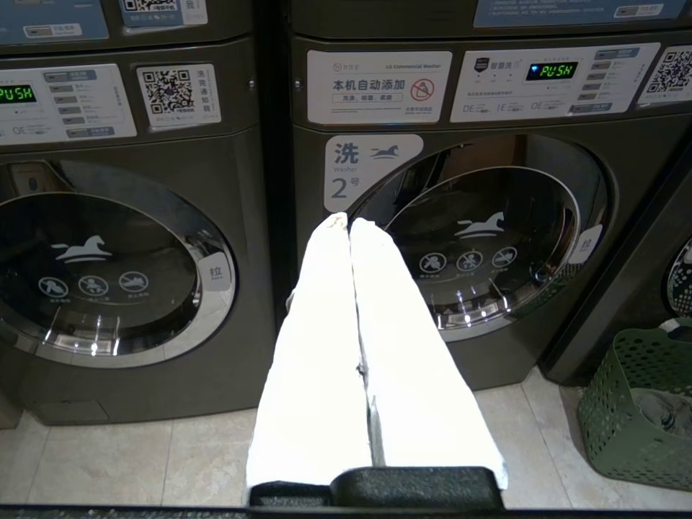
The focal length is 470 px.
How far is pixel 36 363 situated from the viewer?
999mm

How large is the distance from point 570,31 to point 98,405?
4.069 ft

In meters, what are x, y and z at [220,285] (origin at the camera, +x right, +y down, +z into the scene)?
(-0.247, 0.051, 0.910)

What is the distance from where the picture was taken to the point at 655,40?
2.234 ft

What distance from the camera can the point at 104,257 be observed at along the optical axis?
821 millimetres

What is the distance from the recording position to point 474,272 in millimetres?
1008

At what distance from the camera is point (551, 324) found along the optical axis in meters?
1.201

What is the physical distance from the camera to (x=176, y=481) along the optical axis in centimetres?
114.8

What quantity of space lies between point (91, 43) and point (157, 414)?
3.143ft

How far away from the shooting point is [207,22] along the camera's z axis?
1.873ft

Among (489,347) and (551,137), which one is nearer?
(551,137)

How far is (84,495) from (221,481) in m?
0.332

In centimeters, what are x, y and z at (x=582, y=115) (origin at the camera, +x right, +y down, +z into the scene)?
(35.4, -21.7, 75.0)

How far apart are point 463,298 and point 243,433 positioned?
0.670 metres

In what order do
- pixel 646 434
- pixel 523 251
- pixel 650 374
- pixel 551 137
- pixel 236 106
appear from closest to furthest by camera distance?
pixel 236 106 < pixel 551 137 < pixel 523 251 < pixel 646 434 < pixel 650 374

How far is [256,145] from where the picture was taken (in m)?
0.734

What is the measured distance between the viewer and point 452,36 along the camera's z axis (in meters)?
0.622

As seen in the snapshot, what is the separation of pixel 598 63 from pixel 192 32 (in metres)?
0.550

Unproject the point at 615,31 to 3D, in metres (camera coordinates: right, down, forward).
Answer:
(0.352, -0.300, 0.657)

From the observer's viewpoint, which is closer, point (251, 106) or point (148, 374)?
point (251, 106)

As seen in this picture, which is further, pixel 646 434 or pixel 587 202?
pixel 646 434

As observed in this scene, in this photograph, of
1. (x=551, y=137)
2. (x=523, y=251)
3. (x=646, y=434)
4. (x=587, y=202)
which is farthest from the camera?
(x=646, y=434)

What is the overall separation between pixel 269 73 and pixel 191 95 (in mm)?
123
